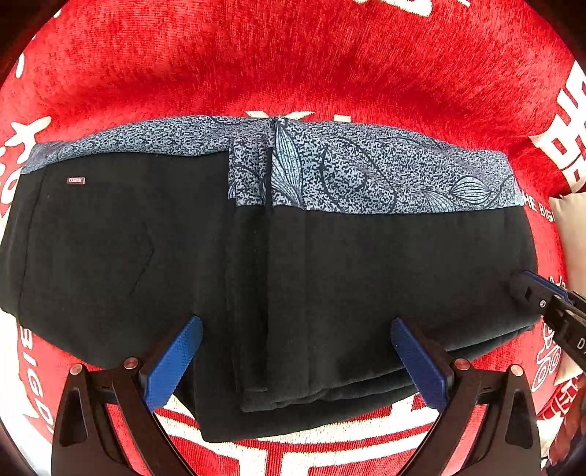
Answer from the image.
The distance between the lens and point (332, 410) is 9.7 centimeters.
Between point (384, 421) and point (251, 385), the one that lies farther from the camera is point (384, 421).
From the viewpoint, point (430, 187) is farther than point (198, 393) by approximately 2.6 centimeters.
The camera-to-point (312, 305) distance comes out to 9.7 centimeters.
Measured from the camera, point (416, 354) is 7.5 centimeters away.
